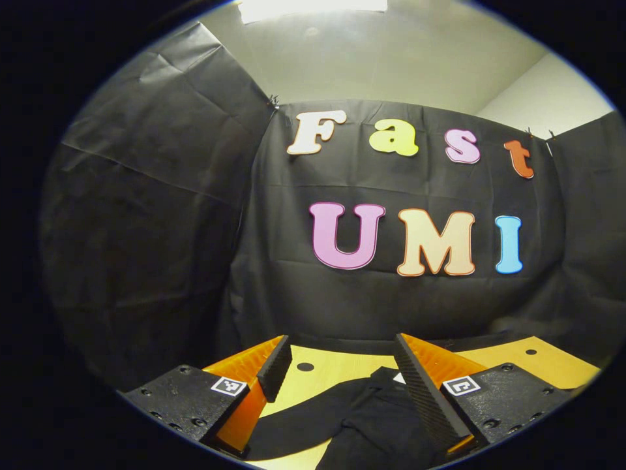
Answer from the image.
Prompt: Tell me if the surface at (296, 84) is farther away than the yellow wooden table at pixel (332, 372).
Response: Yes.

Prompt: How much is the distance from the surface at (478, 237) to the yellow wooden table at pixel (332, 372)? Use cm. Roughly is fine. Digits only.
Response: 76

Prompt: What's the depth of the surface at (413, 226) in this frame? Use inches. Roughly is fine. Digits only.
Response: 28

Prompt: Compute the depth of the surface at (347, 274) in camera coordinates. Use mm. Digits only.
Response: 763

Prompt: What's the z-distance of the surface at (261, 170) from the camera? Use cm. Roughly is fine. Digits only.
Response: 96

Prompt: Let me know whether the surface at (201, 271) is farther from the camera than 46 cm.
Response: Yes.

